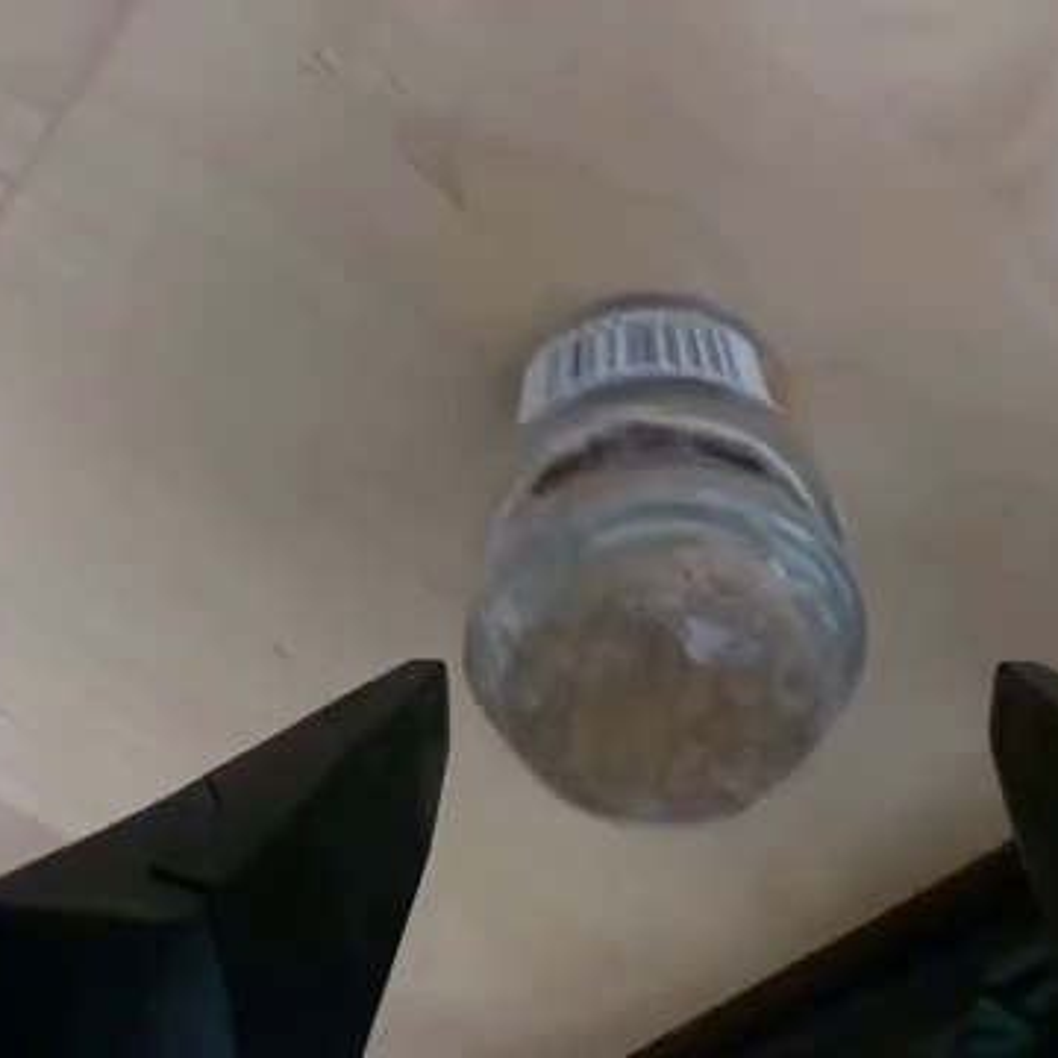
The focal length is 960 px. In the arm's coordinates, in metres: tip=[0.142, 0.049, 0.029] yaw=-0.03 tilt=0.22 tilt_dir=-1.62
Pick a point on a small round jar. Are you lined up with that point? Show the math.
Small round jar: pixel (665, 601)
Spot straight below the gripper: (703, 521)
Gap right in the image ≈ -0.007 m
Gap up in the image ≈ 0.026 m, after correcting for the viewing angle (in raw pixels, the point is below the landing spot)
Image right, in the arm's axes = (cos(yaw), sin(yaw)) = (cos(-0.03), sin(-0.03)) = (1.000, -0.030)
Image up, in the arm's axes = (-sin(yaw), cos(yaw)) = (0.030, 1.000)
Move = gap right × image right + gap up × image up = -0.007 × (1.000, -0.030) + 0.026 × (0.030, 1.000) = (-0.006, 0.026) m
Target = tip + move = (0.142, 0.049) + (-0.006, 0.026) = (0.136, 0.075) m
Length of the move = √((-0.006)² + 0.026²) = 0.027 m
Lined up (within 0.02 m)? 0.027 ≥ 0.02, so no
